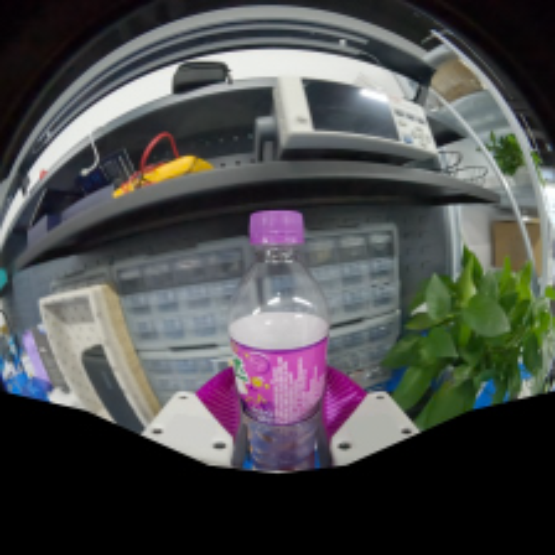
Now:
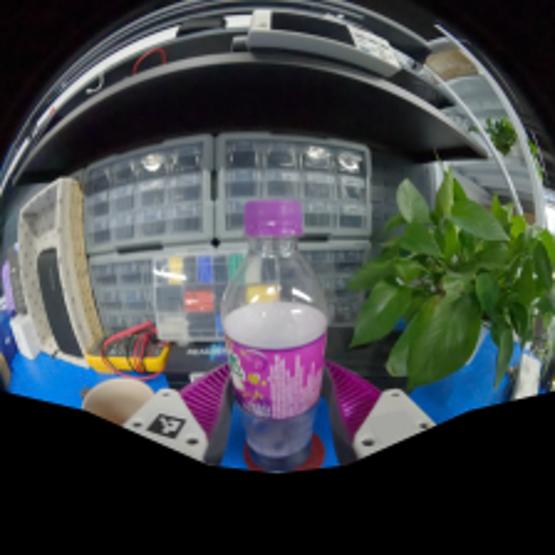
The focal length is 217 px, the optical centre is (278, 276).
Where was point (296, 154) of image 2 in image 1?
[332, 249]
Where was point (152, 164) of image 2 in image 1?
[189, 268]
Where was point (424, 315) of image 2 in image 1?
[439, 397]
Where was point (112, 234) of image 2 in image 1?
[160, 333]
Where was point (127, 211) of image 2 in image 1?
[173, 314]
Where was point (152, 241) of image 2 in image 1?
[206, 342]
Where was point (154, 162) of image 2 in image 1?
[192, 266]
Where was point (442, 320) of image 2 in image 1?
[450, 399]
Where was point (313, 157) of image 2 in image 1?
[347, 248]
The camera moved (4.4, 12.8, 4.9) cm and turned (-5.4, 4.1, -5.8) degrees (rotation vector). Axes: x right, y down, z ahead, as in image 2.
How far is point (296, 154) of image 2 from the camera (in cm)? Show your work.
Same point in image 1: (332, 249)
Lens distortion: too large to triangulate
Depth: about 31.9 cm
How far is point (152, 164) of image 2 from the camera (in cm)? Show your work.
Same point in image 1: (189, 268)
Lens distortion: too large to triangulate
Depth: about 28.1 cm
